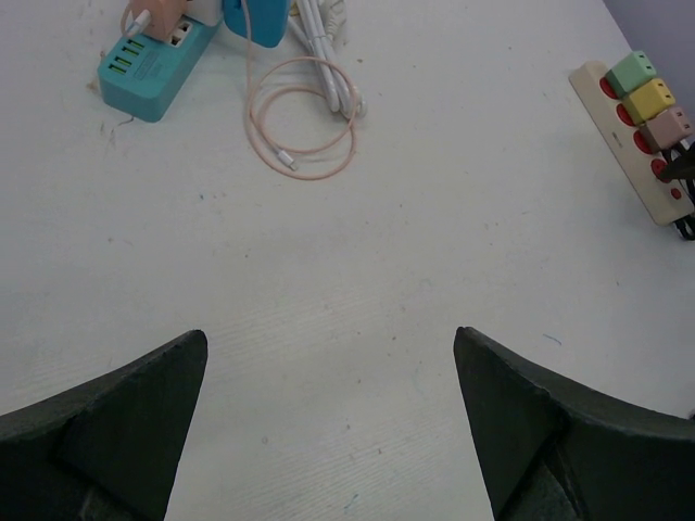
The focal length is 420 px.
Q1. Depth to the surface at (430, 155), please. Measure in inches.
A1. 18.2 in.

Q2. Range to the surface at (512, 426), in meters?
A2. 0.101 m.

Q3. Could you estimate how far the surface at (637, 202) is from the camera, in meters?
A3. 0.567 m.

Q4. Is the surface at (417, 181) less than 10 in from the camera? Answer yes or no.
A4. No.

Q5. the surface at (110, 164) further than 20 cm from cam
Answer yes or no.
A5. Yes.

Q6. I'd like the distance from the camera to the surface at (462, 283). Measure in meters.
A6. 0.418 m.

